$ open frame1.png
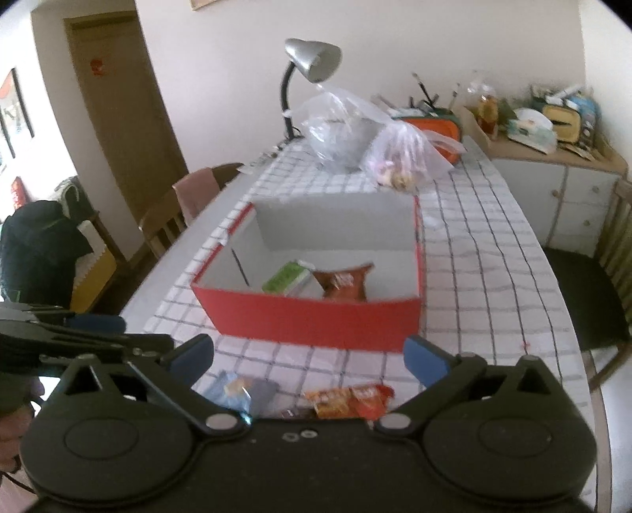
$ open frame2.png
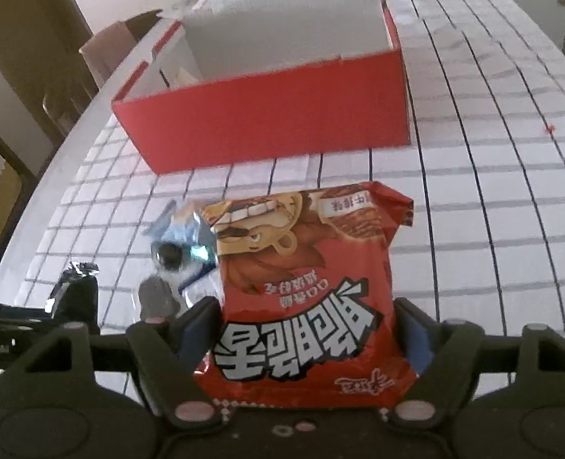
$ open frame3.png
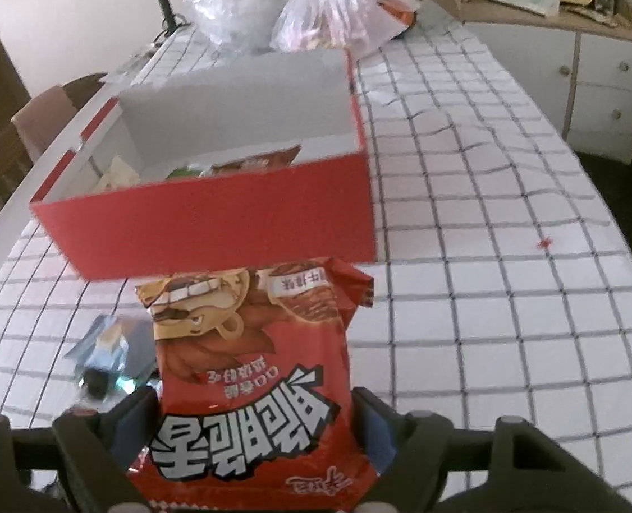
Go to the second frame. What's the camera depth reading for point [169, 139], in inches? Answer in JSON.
{"estimate_in": 13.9}

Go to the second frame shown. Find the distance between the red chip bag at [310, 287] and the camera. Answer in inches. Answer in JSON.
{"estimate_in": 4.8}

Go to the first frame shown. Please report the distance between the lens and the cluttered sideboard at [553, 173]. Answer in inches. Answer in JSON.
{"estimate_in": 24.7}

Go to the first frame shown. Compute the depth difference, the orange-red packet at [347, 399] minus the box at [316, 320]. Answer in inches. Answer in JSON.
{"estimate_in": -1.8}

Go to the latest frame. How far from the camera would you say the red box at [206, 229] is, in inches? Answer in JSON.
{"estimate_in": 11.9}

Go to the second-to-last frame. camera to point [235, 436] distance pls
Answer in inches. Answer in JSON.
{"estimate_in": 2.1}

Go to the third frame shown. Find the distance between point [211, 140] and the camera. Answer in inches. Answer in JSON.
{"estimate_in": 18.6}

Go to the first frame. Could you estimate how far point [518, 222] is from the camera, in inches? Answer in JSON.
{"estimate_in": 18.3}

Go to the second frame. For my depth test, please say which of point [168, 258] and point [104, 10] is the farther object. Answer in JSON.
{"estimate": "point [104, 10]"}

